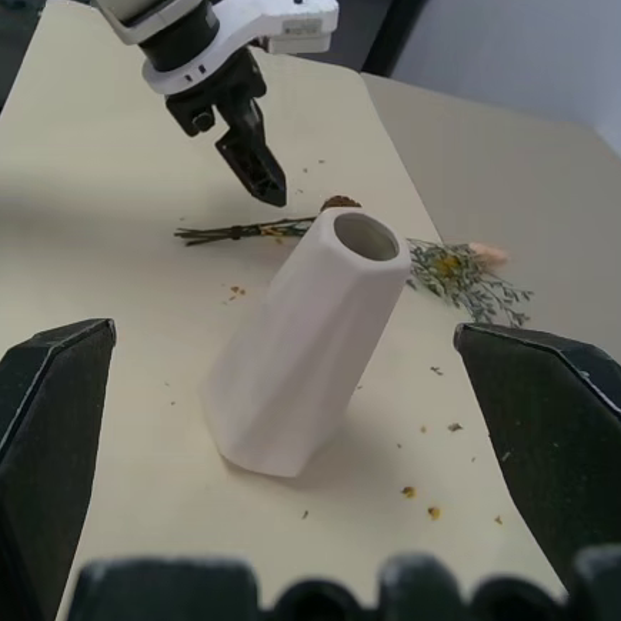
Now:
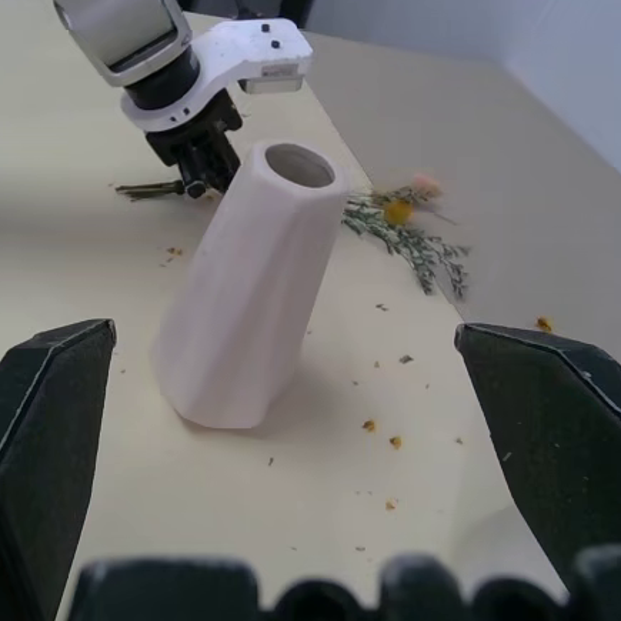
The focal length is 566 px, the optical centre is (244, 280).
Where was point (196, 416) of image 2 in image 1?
[237, 457]
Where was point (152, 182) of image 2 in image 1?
[224, 220]
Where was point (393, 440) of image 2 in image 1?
[431, 510]
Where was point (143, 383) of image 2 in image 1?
[192, 417]
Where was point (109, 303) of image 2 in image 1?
[170, 335]
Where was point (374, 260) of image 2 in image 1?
[434, 321]
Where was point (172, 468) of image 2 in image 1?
[208, 506]
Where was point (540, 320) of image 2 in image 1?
hidden
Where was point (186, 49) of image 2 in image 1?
moved
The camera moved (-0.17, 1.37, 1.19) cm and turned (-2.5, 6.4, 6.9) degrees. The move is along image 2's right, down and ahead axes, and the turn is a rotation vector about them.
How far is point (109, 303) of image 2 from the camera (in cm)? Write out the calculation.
In image 1: (170, 335)
Lens distortion: small
Corrected for the turn = (170, 335) rotated by (2.5, -6.4, -6.9) degrees = (111, 324)
Parallax in y = 324 - 303 = 21 px
Pixels from centre = 324 - 280 = 44 px
Depth = (focal length * move down - pixels from centre * move ahead) / parallax = (566 * 1.37 - 44 * 1.19) / 21 = (775.42 - 52.36) / 21 = 723.06 / 21 = 34.4 cm
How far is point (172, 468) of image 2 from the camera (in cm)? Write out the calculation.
In image 1: (208, 506)
Lens distortion: small
Corrected for the turn = (208, 506) rotated by (2.5, -6.4, -6.9) degrees = (171, 487)
Parallax in y = 487 - 468 = 19 px
Pixels from centre = 487 - 280 = 207 px
Depth = (focal length * move down - pixels from centre * move ahead) / parallax = (566 * 1.37 - 207 * 1.19) / 19 = (775.42 - 246.33) / 19 = 529.09 / 19 = 27.8 cm
